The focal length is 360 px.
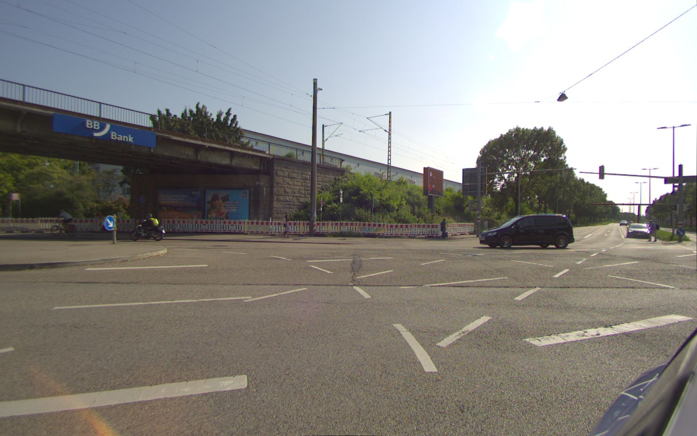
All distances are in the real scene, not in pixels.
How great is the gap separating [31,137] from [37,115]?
216 centimetres

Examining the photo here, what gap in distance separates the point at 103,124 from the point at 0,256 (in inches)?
469

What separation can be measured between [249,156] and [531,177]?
3551 centimetres

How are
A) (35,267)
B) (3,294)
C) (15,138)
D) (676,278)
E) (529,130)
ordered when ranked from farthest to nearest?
1. (529,130)
2. (15,138)
3. (35,267)
4. (676,278)
5. (3,294)

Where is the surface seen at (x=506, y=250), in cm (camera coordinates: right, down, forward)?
(656, 143, 1451)

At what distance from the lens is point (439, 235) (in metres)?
28.6

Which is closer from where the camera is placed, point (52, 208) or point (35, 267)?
point (35, 267)

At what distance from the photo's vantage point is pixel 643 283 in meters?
7.60

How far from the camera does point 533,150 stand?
4850cm

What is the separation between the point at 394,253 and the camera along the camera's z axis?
13.5 metres

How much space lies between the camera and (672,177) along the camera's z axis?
102 ft

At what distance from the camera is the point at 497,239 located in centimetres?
1743

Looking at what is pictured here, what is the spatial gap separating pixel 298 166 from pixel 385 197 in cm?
820

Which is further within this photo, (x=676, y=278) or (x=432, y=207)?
(x=432, y=207)

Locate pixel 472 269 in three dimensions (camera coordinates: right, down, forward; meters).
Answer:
(3.39, 1.40, 9.48)

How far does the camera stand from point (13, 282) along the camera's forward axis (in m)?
7.58

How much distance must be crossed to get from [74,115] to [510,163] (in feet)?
142

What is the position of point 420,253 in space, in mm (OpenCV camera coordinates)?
(2872, 1405, 13465)

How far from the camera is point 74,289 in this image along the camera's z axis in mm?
6946

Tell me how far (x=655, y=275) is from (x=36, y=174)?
43.5 meters

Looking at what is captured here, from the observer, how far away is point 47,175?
3420 cm

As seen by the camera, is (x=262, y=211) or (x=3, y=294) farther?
(x=262, y=211)

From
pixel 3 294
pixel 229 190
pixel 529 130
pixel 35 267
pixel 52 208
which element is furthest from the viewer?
pixel 529 130
